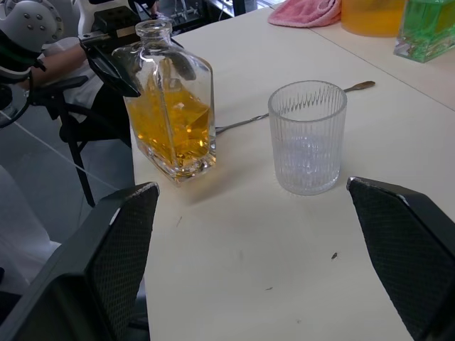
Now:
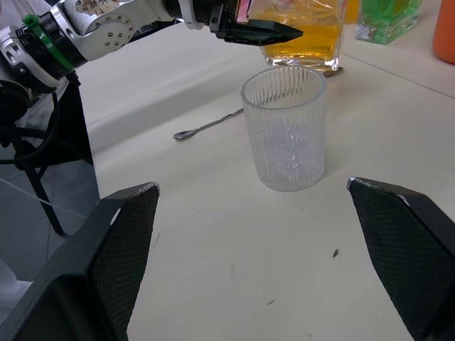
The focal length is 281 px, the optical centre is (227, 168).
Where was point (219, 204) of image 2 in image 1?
[237, 197]
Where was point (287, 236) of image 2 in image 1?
[293, 234]
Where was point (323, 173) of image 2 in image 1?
[337, 182]
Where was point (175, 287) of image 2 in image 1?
[190, 263]
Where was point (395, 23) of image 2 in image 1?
[436, 42]
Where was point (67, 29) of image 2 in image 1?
moved
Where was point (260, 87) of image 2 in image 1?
[287, 97]
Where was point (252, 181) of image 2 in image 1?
[270, 181]
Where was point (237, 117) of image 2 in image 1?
[265, 119]
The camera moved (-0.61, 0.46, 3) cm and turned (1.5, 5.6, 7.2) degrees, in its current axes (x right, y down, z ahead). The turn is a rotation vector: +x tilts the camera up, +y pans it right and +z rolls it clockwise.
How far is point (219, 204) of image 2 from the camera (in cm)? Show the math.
In image 1: (237, 197)
Lens distortion: small
With the camera's turn undone = (237, 197) rotated by (-1.5, -5.6, -7.2) degrees = (214, 205)
Parallax in x = 214 - 219 = -5 px, too small to triangulate
Depth by eye ≈ 26.6 cm
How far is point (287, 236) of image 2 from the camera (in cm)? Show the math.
In image 1: (293, 234)
Lens distortion: small
With the camera's turn undone = (293, 234) rotated by (-1.5, -5.6, -7.2) degrees = (273, 233)
Parallax in x = 273 - 287 = -14 px
Pixels from centre = 273 - 227 = 46 px
Depth = (focal length × move right - pixels from centre × move ahead) / parallax = (281 × (-0.61) - 46 × 3) / (-14) = (-171.41 - 138) / (-14) = -309.41 / (-14) = 22.1 cm
